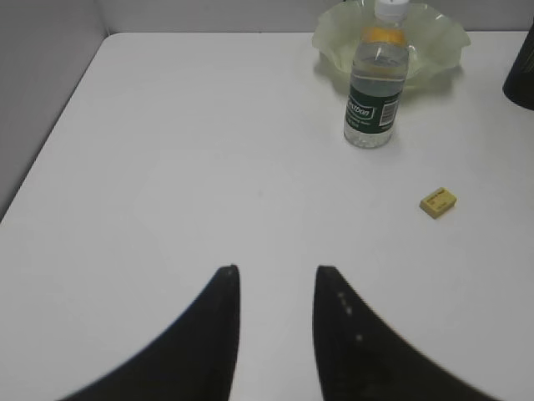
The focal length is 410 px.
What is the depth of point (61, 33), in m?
0.551
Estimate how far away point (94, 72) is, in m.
0.618
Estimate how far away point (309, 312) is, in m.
0.362
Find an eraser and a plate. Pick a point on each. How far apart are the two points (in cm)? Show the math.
Eraser: pixel (438, 203), depth ≈ 42.9 cm
Plate: pixel (438, 41), depth ≈ 60.7 cm
Gap across the image ≈ 24.1 cm
Depth gap = 60.7 - 42.9 = 17.8 cm
Total distance = √(gap across the image² + depth gap²) = √(24.1² + 17.8²) = 30.0 cm
